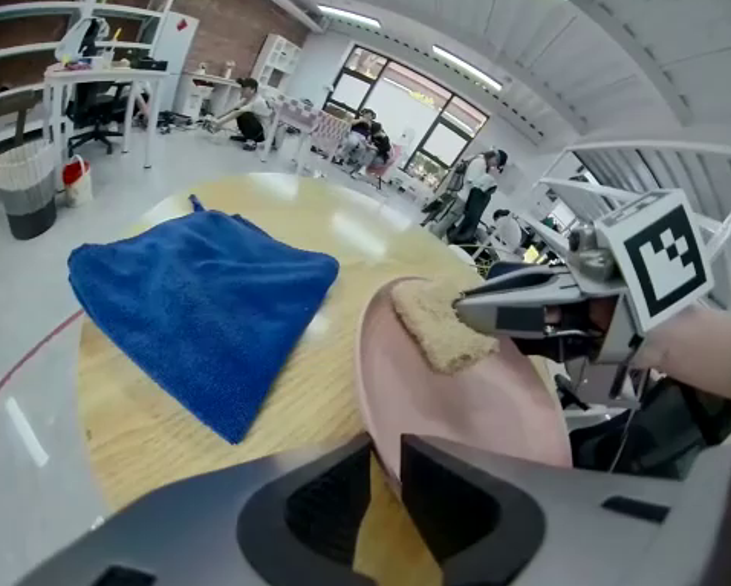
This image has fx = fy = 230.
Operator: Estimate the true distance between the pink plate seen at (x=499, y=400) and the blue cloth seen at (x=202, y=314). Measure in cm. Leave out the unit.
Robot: 22.0
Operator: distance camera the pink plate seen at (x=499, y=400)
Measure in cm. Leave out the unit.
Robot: 16.0
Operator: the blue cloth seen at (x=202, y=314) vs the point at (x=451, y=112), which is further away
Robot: point at (x=451, y=112)
